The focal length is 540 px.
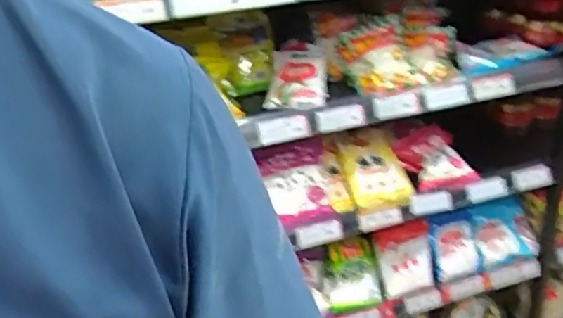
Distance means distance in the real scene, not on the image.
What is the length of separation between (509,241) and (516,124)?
289 millimetres

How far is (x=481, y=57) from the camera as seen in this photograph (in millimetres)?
1144

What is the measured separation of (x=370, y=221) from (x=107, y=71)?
95.6 centimetres

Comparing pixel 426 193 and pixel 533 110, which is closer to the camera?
pixel 426 193

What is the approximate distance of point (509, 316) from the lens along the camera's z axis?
1.43 m

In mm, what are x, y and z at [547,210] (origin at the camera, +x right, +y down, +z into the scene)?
(643, 123, 1303)

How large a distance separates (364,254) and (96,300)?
3.643 feet

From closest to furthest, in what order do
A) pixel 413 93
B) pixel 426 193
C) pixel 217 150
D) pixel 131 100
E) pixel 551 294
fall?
pixel 131 100 → pixel 217 150 → pixel 413 93 → pixel 426 193 → pixel 551 294

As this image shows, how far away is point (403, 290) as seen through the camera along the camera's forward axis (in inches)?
49.03

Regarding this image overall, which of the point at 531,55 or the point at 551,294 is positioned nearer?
the point at 531,55

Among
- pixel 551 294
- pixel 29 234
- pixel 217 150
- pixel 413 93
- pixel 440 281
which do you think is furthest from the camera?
pixel 551 294

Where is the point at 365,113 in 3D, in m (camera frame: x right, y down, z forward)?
(0.154, -0.084, 0.996)

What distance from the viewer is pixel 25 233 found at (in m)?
0.17

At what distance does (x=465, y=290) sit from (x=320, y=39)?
67.9 cm

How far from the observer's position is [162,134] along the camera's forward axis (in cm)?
19.9

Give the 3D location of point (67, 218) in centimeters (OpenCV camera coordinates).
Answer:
(-7.1, 2.0, 17.9)

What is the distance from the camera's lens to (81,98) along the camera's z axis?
0.603 feet

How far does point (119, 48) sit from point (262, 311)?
13.6 cm

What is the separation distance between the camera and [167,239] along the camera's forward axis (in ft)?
0.65

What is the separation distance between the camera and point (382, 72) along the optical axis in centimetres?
106.6

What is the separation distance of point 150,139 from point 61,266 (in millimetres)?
53

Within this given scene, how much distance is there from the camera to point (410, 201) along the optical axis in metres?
1.13

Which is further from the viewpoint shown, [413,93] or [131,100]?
[413,93]
